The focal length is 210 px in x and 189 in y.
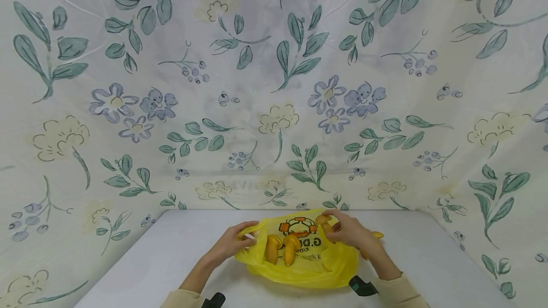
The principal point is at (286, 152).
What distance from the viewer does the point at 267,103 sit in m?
0.61

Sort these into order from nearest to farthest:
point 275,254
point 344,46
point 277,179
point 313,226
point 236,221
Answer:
point 344,46 → point 275,254 → point 313,226 → point 277,179 → point 236,221

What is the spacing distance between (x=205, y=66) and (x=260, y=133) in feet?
0.83

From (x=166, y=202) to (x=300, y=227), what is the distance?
1.689 ft

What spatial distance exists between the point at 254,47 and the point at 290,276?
644 millimetres

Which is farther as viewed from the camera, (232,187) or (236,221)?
(236,221)

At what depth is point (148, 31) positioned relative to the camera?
53.1 centimetres

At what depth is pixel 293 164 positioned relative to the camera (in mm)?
689

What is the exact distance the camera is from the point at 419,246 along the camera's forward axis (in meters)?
0.65

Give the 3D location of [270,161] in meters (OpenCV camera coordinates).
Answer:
(-0.052, 0.032, 0.686)

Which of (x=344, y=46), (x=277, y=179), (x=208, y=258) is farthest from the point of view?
(x=277, y=179)

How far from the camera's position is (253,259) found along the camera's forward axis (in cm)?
51.2

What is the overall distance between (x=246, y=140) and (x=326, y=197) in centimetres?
36.6

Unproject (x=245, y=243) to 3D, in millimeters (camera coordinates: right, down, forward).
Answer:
(-105, 259, 536)

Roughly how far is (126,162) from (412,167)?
89.6cm

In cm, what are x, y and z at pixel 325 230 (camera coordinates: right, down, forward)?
(10.4, 22.8, 55.2)

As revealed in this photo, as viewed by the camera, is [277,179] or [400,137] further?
[277,179]

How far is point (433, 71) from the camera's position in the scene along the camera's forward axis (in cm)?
51.6

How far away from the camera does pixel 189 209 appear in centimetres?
80.9

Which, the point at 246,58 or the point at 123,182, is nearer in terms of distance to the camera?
the point at 246,58

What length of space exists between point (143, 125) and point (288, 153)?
44.5 cm

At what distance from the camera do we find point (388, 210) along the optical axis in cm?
77.1

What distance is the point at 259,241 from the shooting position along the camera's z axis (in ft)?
1.88
